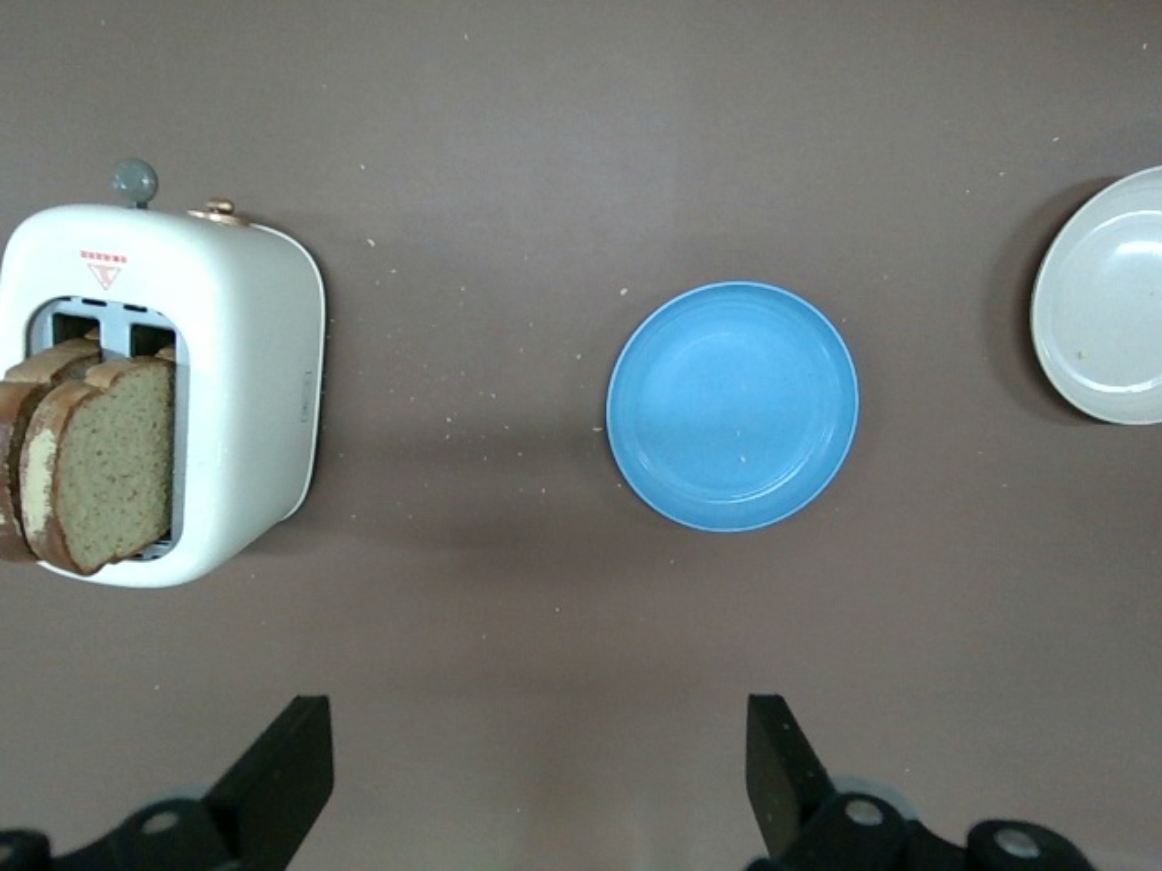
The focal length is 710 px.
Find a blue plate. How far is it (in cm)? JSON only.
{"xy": [732, 409], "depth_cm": 56.7}
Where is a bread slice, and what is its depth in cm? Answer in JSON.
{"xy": [98, 443], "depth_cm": 35.6}
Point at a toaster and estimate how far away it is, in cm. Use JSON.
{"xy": [207, 282], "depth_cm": 38.6}
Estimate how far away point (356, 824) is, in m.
0.647
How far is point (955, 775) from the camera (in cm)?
65.6
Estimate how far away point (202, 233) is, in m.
0.399
